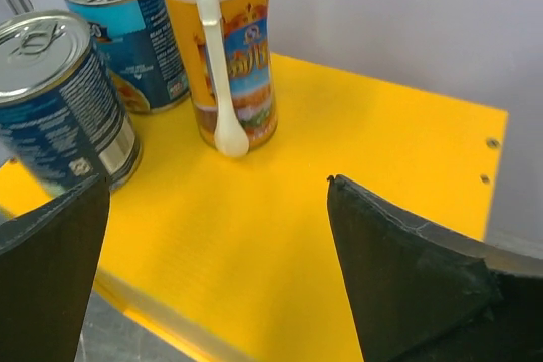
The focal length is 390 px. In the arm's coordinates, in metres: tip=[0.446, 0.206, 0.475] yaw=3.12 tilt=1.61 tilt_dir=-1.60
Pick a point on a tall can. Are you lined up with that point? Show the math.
Tall can: at (140, 46)
Where the gripper would land if lowered straight down: (240, 296)
Offset right in the picture ≈ -0.061 m
Offset up in the picture ≈ 0.153 m
Picture right, in the arm's axes = (cos(yaw), sin(yaw)) = (cos(3.12), sin(3.12)) = (-1.000, 0.022)
Picture up, in the arm's axes = (-sin(yaw), cos(yaw)) = (-0.022, -1.000)
Move = offset right * picture right + offset up * picture up = -0.061 * (-1.000, 0.022) + 0.153 * (-0.022, -1.000) = (0.058, -0.154) m
Target = tip + move = (0.446, 0.206) + (0.058, -0.154) = (0.504, 0.052) m
Length of the move = sqrt(0.058^2 + (-0.154)^2) = 0.165 m
Lined up (within 0.02 m)? 0.165 >= 0.02, so no
